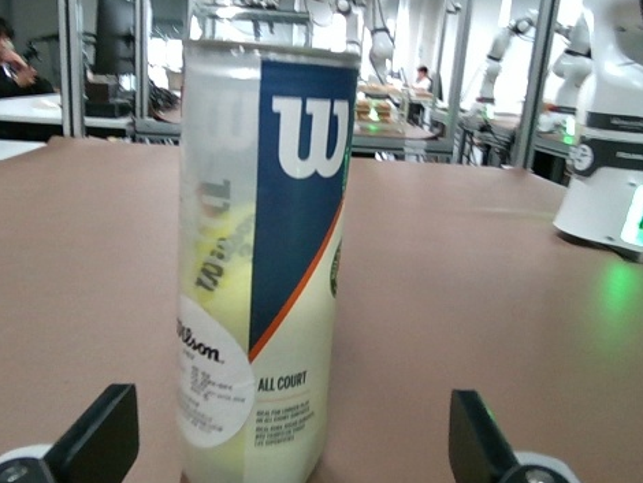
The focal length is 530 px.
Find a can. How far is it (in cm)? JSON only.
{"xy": [266, 136], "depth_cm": 20.1}
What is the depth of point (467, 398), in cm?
14.2
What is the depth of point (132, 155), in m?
1.180
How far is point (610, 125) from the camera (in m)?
0.700
